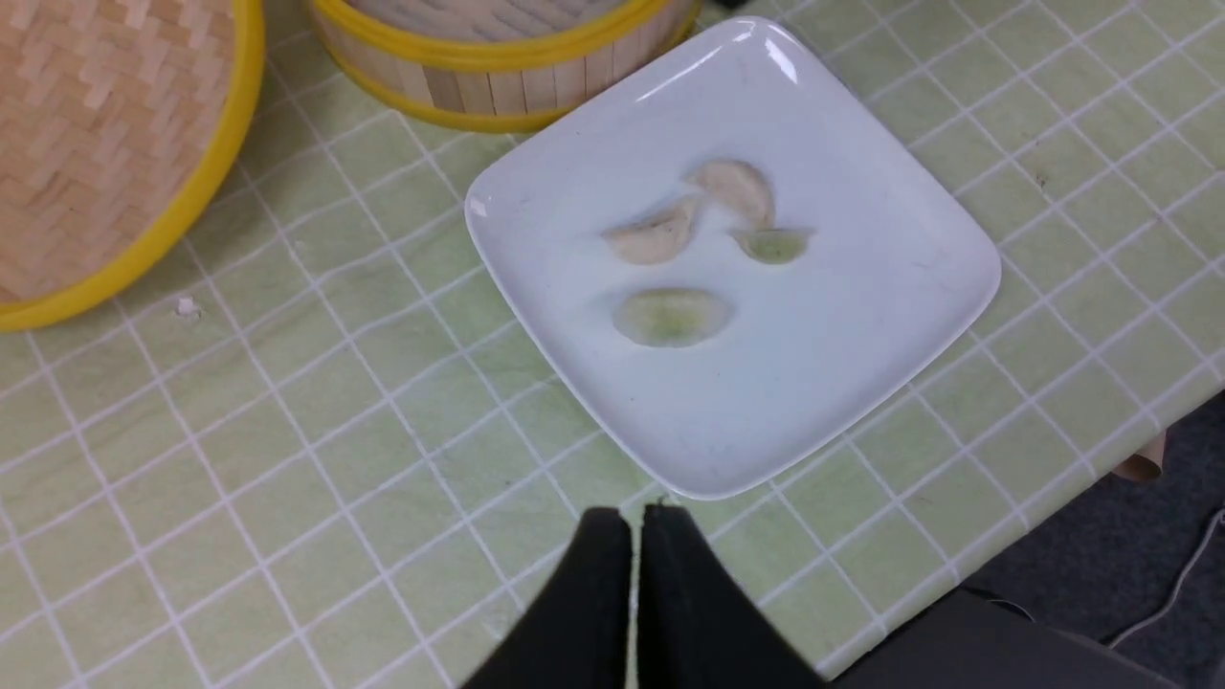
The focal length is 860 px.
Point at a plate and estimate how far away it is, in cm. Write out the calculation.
Location: (724, 408)
Endpoints: (605, 92), (860, 417)
Size in pixels = sqrt((860 - 605)^2 + (417 - 92)^2) = 413 px
Real size: about 23.7 cm
Depth = focal length * real size / size in pixels = 860 * 23.7 / 413 = 49.4 cm
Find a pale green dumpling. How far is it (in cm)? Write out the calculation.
Location: (665, 317)
Endpoints: (612, 317), (728, 317)
Size in pixels = 728 - 612 = 116 px
Real size: about 6.5 cm
Depth = focal length * real size / size in pixels = 860 * 6.5 / 116 = 48.2 cm
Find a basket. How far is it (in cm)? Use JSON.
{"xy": [129, 75], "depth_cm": 49.6}
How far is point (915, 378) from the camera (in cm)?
47.5
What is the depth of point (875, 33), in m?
0.549
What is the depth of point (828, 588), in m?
0.438
